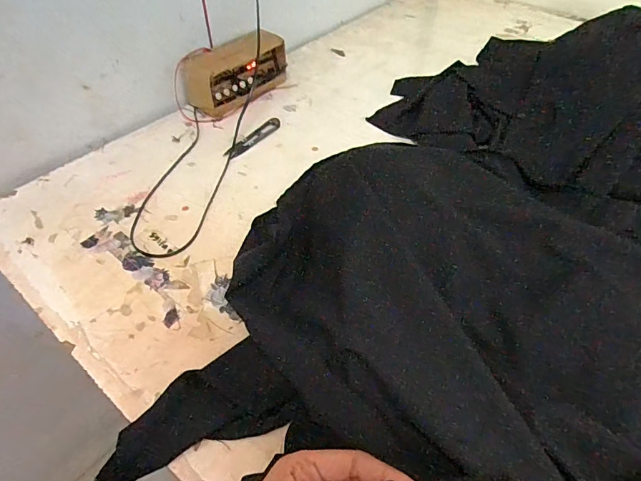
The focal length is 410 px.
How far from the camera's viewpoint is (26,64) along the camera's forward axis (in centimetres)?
52.2

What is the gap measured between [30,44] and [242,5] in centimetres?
33.9

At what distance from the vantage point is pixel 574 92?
59.2cm

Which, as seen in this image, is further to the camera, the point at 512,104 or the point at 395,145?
the point at 512,104

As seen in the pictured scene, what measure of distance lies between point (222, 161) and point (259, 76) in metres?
0.21

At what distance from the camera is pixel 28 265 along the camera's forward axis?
19.33 inches

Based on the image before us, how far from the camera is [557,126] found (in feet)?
1.91

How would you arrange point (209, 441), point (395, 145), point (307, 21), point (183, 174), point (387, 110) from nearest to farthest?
point (209, 441), point (395, 145), point (183, 174), point (387, 110), point (307, 21)

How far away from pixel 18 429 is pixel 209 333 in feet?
2.25

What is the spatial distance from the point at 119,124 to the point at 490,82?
593mm

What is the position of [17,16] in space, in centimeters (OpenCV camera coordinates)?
(-36.8, -27.2, 49.7)

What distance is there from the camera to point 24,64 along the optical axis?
520mm

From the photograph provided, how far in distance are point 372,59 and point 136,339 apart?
2.245 feet

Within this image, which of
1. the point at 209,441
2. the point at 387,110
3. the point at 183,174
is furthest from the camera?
the point at 387,110

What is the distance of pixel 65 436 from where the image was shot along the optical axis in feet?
3.03

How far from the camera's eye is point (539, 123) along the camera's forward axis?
594 millimetres

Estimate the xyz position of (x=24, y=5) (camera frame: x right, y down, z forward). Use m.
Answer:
(-0.360, -0.286, 0.499)

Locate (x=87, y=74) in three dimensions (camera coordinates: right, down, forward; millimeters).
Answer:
(-334, -239, 588)

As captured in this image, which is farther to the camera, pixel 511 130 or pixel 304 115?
pixel 304 115

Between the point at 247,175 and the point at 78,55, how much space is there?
28.3 centimetres

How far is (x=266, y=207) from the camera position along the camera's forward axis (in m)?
0.55

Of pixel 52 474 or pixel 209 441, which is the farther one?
pixel 52 474

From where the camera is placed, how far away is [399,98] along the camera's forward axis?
0.72 m
